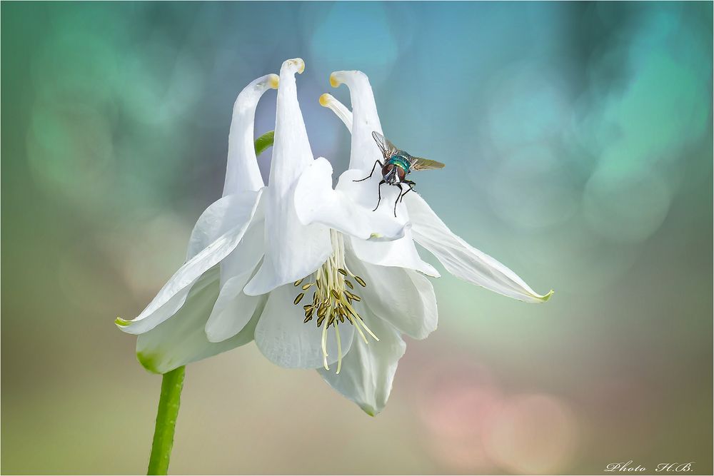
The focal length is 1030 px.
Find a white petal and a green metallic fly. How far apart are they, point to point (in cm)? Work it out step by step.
White petal: at (280, 207), depth ~ 13.8 cm
Green metallic fly: at (398, 168), depth ~ 14.2 cm
Difference across the image ~ 1.7 cm
Depth difference = 14.2 - 13.8 = 0.4 cm
Straight-line distance = sqrt(difference across the image**2 + depth difference**2) = sqrt(1.7**2 + 0.4**2) = 1.7 cm
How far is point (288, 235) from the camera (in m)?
0.137
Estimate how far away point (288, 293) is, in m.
0.157
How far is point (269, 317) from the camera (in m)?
0.155
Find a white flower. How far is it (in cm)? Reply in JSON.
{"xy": [310, 259], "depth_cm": 13.7}
